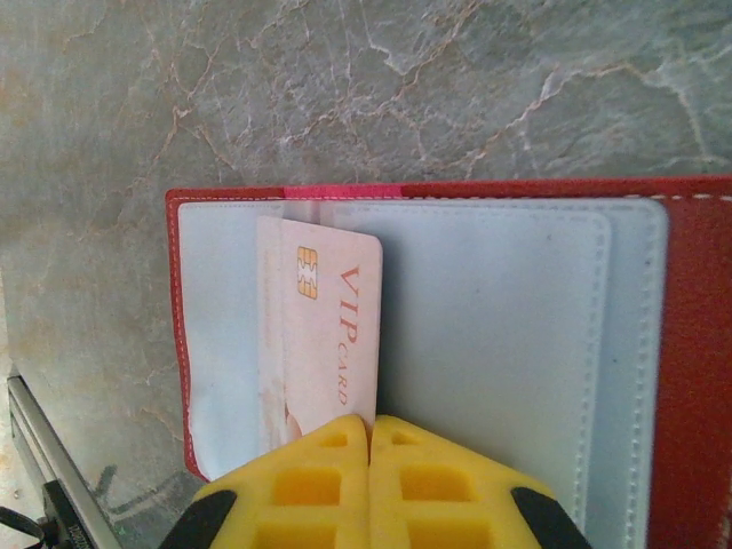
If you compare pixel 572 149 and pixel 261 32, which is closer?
pixel 572 149

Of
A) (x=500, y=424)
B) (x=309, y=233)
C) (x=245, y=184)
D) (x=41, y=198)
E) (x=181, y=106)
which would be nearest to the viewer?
(x=500, y=424)

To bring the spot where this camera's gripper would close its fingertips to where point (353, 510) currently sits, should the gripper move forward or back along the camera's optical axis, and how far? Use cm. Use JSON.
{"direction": "back", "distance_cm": 3.4}

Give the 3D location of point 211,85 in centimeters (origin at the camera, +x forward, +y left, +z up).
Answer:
(14.2, 5.1, 5.9)

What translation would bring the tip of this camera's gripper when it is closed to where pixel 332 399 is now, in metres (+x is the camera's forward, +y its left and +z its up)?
(0.009, 0.009, 0.006)

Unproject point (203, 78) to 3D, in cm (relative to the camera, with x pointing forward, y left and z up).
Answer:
(14.5, 5.5, 6.3)

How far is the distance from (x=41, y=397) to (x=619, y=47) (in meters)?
0.49

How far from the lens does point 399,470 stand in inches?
2.74

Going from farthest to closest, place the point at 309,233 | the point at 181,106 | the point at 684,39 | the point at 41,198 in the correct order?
the point at 41,198
the point at 181,106
the point at 309,233
the point at 684,39

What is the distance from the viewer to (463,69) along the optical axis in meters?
0.08

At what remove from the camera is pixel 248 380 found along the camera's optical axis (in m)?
0.13

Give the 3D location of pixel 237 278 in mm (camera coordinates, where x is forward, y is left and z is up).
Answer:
(133, 40, -2)

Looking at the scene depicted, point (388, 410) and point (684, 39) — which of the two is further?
point (388, 410)

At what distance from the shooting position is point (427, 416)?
0.298ft

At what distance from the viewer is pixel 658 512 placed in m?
0.07

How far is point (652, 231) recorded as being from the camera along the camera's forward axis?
2.39 inches

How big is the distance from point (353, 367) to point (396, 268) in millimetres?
23

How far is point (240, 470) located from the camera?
0.07 meters

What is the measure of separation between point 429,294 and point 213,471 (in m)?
0.12

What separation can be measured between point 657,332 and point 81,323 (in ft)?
1.02

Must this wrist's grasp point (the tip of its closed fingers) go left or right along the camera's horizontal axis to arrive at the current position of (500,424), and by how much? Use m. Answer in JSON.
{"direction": "right", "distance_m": 0.023}

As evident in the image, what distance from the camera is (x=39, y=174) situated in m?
0.32

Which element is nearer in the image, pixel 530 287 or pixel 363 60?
pixel 530 287

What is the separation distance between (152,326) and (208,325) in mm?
64

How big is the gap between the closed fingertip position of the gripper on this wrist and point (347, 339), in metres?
0.02

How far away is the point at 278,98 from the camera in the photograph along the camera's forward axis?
0.12 meters

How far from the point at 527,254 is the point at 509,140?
0.065 ft
